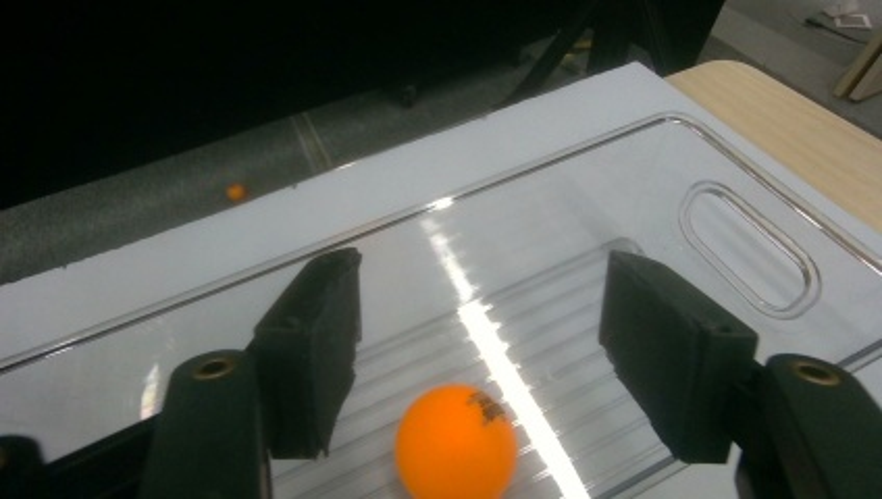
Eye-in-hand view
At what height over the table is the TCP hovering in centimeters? 9.0 cm
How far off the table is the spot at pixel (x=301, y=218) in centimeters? 0.0 cm
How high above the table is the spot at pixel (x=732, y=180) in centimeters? 6.2 cm
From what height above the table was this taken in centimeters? 18.4 cm
